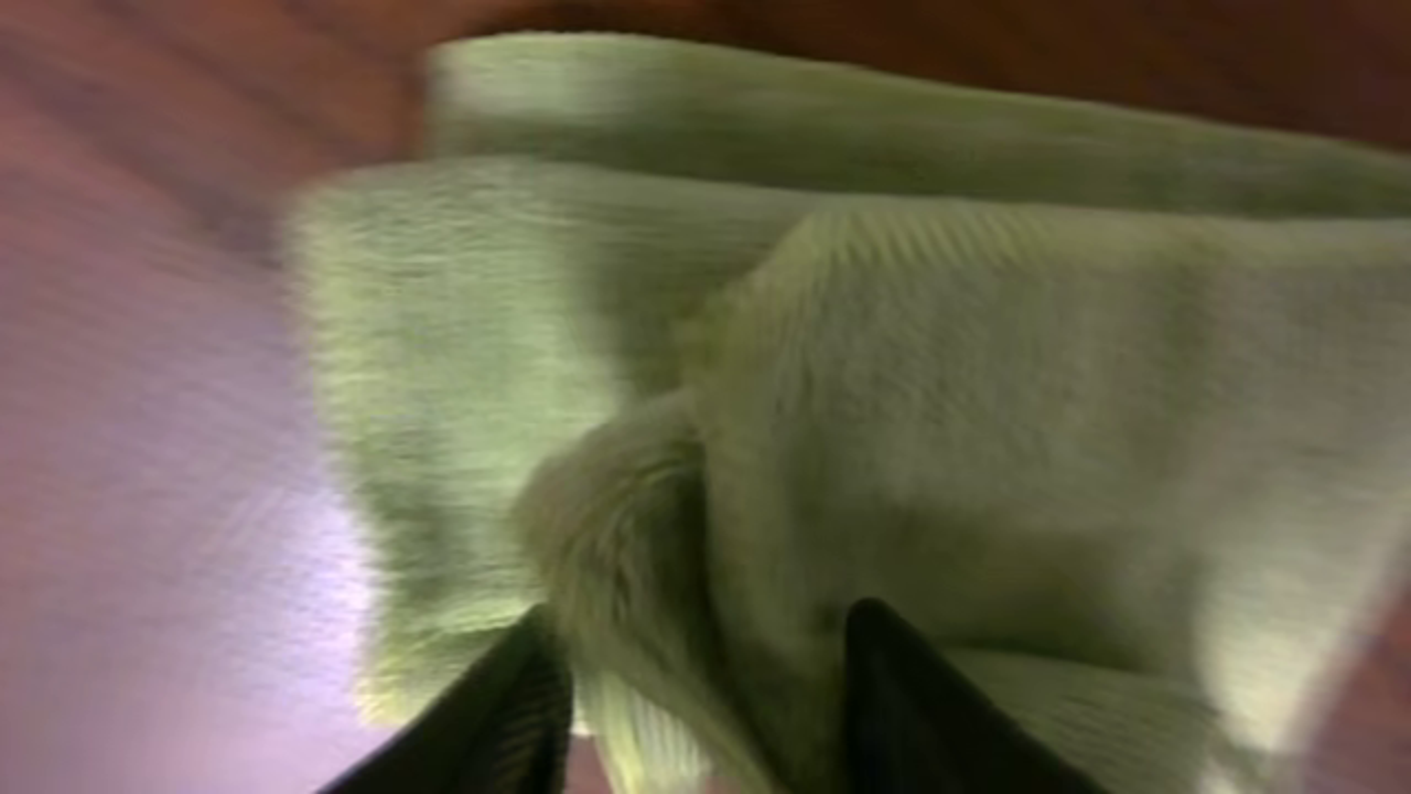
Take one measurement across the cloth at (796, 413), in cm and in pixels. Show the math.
True size ≈ 17.3 cm
Edges: (327, 413), (1396, 413)
Size in pixels = 1396 - 327 = 1069 px
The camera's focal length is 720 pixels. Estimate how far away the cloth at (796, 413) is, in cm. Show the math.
Distance from the camera = focal length × true size / size in pixels = 720 × 17.3 / 1069 = 11.7 cm
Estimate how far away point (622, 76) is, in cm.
10.0
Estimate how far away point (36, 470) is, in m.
0.122
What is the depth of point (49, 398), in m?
0.118
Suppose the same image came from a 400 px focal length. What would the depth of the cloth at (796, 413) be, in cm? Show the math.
Distance from the camera = focal length × true size / size in pixels = 400 × 17.3 / 1069 = 6.5 cm
